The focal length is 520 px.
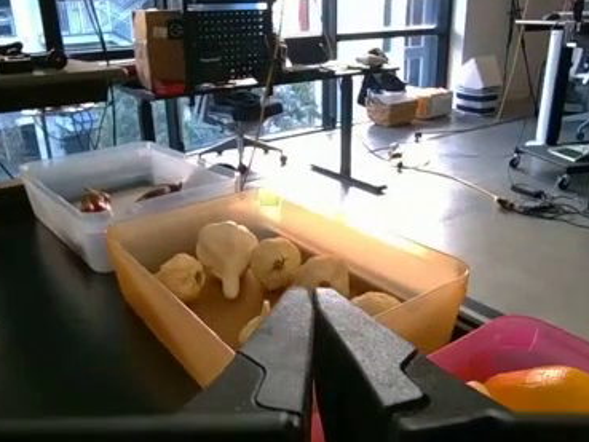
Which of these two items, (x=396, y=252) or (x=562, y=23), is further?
(x=562, y=23)

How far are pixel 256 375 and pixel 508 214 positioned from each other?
3279 mm

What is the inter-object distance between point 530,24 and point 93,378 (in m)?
4.157

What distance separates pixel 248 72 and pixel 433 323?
2.502 m

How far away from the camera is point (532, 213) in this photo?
3126 millimetres

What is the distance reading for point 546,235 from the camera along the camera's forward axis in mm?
2781

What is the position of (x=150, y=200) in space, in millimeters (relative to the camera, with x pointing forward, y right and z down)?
(521, -146, -21)

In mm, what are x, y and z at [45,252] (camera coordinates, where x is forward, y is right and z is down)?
(561, -276, 36)

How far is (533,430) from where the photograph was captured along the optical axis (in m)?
0.036

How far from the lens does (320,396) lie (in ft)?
0.302

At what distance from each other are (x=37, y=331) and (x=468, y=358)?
33.1cm

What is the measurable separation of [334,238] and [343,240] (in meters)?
0.013

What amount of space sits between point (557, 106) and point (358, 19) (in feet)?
7.046

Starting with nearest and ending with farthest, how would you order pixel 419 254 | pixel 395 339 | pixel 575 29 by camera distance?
pixel 395 339
pixel 419 254
pixel 575 29

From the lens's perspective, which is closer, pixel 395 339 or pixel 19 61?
pixel 395 339

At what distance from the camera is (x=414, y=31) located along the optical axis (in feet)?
18.700

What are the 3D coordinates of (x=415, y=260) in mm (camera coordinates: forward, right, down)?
(399, 91, 30)

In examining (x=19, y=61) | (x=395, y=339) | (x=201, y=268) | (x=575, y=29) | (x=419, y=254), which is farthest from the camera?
(x=575, y=29)

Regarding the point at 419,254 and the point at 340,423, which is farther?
the point at 419,254

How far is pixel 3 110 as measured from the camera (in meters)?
0.973

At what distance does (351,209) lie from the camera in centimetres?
324.0

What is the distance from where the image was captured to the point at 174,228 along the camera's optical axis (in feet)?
1.592

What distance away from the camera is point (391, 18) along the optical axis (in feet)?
18.086
